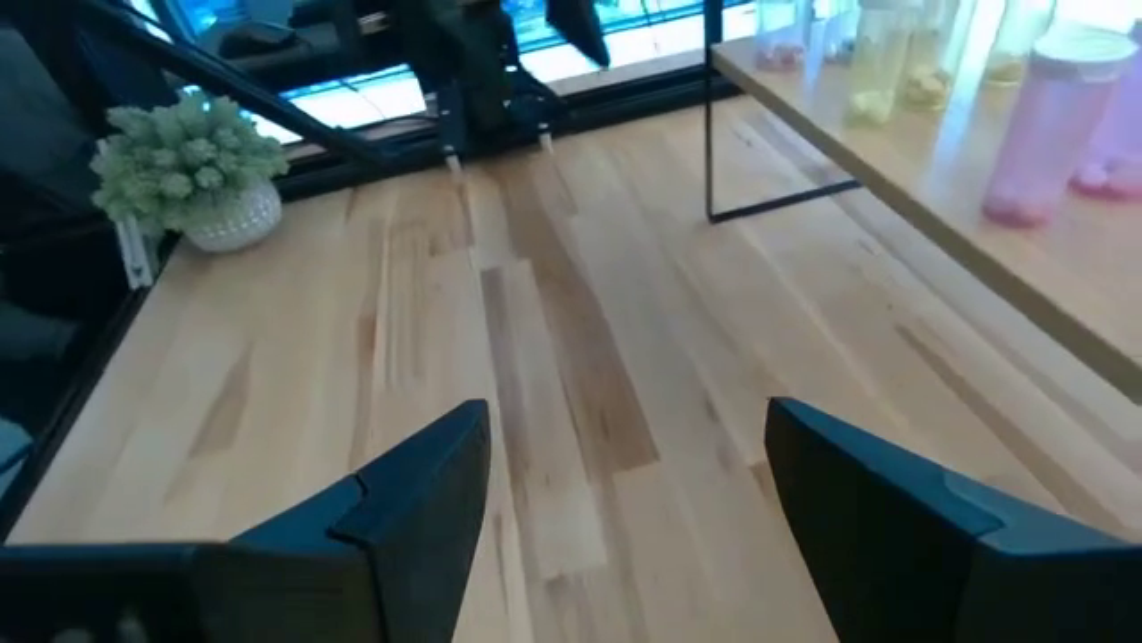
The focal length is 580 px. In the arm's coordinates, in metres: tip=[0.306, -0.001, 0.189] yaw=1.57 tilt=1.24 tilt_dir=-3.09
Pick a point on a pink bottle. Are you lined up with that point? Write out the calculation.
Pink bottle: pixel (1080, 56)
Spot straight below the gripper: below the image
Gap right in the image ≈ 0.148 m
Gap up in the image ≈ 0.121 m
Image right, in the arm's axes = (cos(yaw), sin(yaw)) = (cos(1.57), sin(1.57)) = (0.001, 1.000)
Image up, in the arm's axes = (-sin(yaw), cos(yaw)) = (-1.000, 0.001)
Move = gap right · image right + gap up · image up = 0.148 · (0.001, 1.000) + 0.121 · (-1.000, 0.001) = (-0.121, 0.148) m
Goal = tip + move = (0.306, -0.001) + (-0.121, 0.148) = (0.185, 0.147) m
Distance to move = √((-0.121)² + 0.148²) = 0.191 m
Lined up (within 0.02 m)? 0.191 ≥ 0.02, so no
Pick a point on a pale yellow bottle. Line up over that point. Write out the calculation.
Pale yellow bottle: pixel (878, 68)
Spot straight below the gripper: below the image
Gap right in the image ≈ 0.130 m
Gap up in the image ≈ 0.221 m
Image right, in the arm's axes = (cos(yaw), sin(yaw)) = (cos(1.57), sin(1.57)) = (0.001, 1.000)
Image up, in the arm's axes = (-sin(yaw), cos(yaw)) = (-1.000, 0.001)
Move = gap right · image right + gap up · image up = 0.130 · (0.001, 1.000) + 0.221 · (-1.000, 0.001) = (-0.221, 0.130) m
Goal = tip + move = (0.306, -0.001) + (-0.221, 0.130) = (0.085, 0.129) m
Distance to move = √((-0.221)² + 0.130²) = 0.256 m
Lined up to begin with (within 0.02 m)? 0.256 ≥ 0.02, so no
